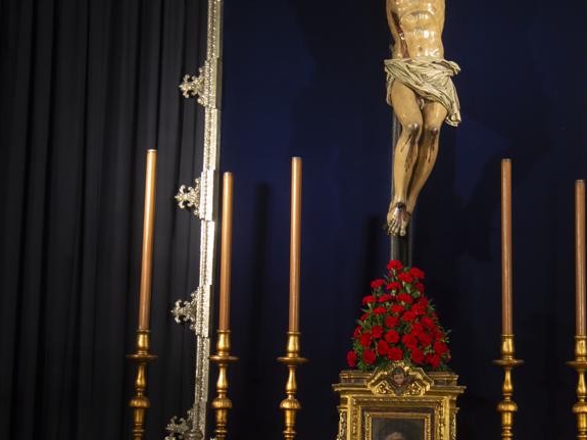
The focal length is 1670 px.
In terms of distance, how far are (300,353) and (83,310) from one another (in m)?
1.15

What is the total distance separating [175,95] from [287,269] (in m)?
1.10

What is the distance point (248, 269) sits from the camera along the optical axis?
29.1ft

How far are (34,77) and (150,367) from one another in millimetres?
1644

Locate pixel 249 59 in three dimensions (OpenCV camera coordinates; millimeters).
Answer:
(-238, -869, 9059)

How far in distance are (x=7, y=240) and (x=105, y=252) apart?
0.50 meters

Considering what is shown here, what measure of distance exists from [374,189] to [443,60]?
34.3 inches

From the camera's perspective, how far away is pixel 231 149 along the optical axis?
8981 millimetres

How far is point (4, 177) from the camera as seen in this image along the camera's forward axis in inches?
347

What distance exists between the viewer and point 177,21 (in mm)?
8981

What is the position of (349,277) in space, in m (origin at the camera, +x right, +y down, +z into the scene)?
(0.30, 0.30, 8.86)

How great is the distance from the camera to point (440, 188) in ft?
29.2

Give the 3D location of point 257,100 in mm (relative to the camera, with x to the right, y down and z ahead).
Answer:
(-193, -645, 9020)

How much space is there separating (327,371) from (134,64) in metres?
1.92

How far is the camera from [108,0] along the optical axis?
8.96 meters

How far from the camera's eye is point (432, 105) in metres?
8.36

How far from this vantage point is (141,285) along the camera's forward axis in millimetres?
8191

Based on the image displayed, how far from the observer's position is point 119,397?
8.62 metres
